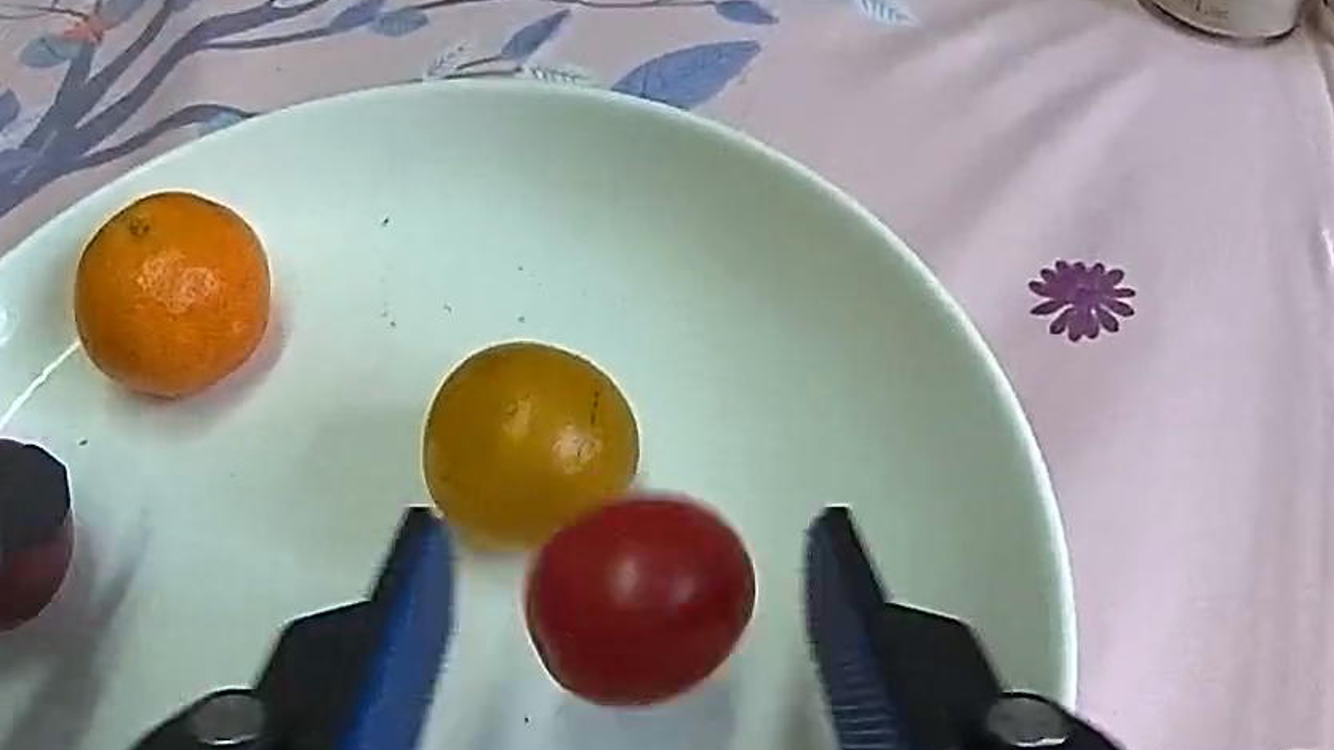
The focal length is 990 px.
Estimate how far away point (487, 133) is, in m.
0.232
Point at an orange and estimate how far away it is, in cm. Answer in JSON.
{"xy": [168, 274], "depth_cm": 19.3}
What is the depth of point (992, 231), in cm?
23.3
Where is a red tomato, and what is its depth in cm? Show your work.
Position in the image: (640, 598)
Opposite edges: (535, 642), (746, 558)
Size in pixels = sqrt((746 - 535)^2 + (642 - 558)^2) = 227 px
Actual size: about 3.0 cm
Distance = focal length * actual size / size in pixels = 990 * 3.0 / 227 = 13.1 cm
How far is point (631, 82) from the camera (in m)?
0.293
